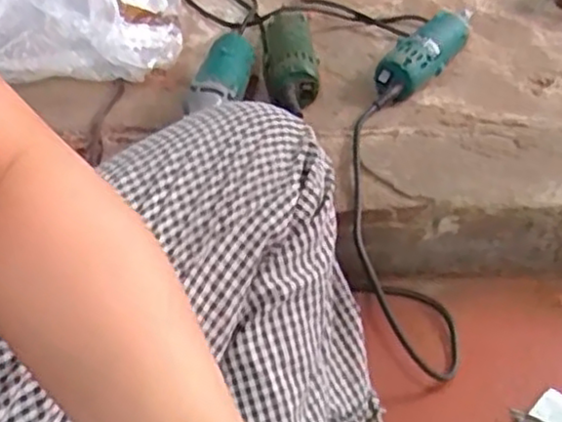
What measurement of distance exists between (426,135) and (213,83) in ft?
0.722

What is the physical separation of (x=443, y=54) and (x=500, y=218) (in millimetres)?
251

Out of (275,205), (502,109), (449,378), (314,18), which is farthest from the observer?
(314,18)

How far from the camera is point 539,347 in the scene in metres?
0.641

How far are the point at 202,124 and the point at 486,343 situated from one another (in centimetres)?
33.1

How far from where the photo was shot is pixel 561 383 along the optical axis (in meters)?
0.616

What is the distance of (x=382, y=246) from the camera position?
25.97 inches

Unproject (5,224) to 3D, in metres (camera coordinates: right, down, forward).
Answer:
(-0.113, 0.005, 0.286)

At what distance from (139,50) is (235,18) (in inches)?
8.26

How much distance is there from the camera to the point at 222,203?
0.477m

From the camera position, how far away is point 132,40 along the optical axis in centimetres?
73.2

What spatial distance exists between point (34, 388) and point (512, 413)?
0.397m

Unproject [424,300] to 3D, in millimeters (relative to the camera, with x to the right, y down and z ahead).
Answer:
(137, 85, 673)

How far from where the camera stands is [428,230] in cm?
64.9

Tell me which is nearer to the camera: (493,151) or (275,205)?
(275,205)

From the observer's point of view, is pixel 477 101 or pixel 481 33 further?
pixel 481 33

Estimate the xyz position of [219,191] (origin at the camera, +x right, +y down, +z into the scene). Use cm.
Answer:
(-4.2, -1.3, 48.0)

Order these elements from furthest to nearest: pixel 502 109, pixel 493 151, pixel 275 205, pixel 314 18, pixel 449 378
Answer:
1. pixel 314 18
2. pixel 502 109
3. pixel 493 151
4. pixel 449 378
5. pixel 275 205

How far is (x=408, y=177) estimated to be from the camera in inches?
25.63

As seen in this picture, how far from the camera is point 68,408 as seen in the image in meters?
0.274

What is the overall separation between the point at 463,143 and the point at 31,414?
48.2 centimetres

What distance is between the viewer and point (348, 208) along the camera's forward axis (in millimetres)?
631

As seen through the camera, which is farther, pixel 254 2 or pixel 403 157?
pixel 254 2
